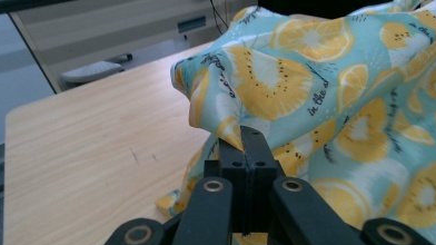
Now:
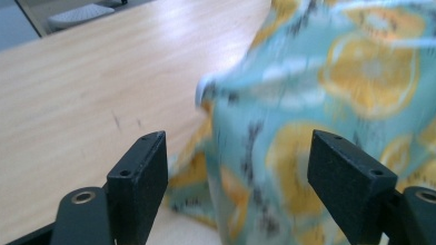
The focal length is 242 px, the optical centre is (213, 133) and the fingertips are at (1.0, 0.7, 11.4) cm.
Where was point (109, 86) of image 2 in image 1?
[127, 128]
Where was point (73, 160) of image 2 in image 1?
[99, 189]
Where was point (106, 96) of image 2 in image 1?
[124, 136]
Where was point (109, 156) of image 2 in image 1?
[130, 184]
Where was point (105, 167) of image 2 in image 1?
[126, 194]
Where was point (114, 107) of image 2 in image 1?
[131, 145]
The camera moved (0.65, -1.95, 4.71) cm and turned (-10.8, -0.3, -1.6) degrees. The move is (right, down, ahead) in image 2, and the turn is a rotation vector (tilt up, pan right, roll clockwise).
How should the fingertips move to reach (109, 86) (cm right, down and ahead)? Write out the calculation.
Same point in image 1: (127, 128)
Lens distortion: small
Corrected for the turn = (127, 128) rotated by (10.8, 0.3, 1.6) degrees = (127, 79)
Disparity in x = 127 - 109 = 18 px
Pixels from centre = 127 - 213 = -86 px
Depth = (focal length * move right - pixels from centre * move ahead) / disparity = (242 * 0.65 - (-86) * 4.71) / 18 = (157.3 - (-405.06)) / 18 = 562.36 / 18 = 31.2 cm
Right of the camera ≈ -13.5 cm
Down from the camera ≈ -6.2 cm
From the fingertips = (right, down, depth) - fingertips = (-13.5, -6.2, 31.2) - (1.0, 0.7, 11.4) = (-14.5, -6.9, 19.8) cm
Between the fingers? no
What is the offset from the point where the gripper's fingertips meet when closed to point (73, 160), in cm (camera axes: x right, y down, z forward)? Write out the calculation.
Same point in image 1: (99, 189)
Lens distortion: small
Corrected for the turn = (99, 189) rotated by (10.8, 0.3, 1.6) degrees = (102, 139)
Disparity in x = 102 - 73 = 29 px
Pixels from centre = 102 - 213 = -111 px
Depth = (focal length * move right - pixels from centre * move ahead) / disparity = (242 * 0.65 - (-111) * 4.71) / 29 = (157.3 - (-522.81)) / 29 = 680.11 / 29 = 23.5 cm
Right of the camera = (x - centre x) * depth / focal length = (73 - 213) * 23.5 / 242 = -13.6 cm
Down from the camera = (y - centre y) * depth / focal length = (160 - 133) * 23.5 / 242 = 2.6 cm
From the fingertips = (right, down, depth) - fingertips = (-13.6, 2.6, 23.5) - (1.0, 0.7, 11.4) = (-14.6, 1.9, 12.1) cm
Between the fingers? no
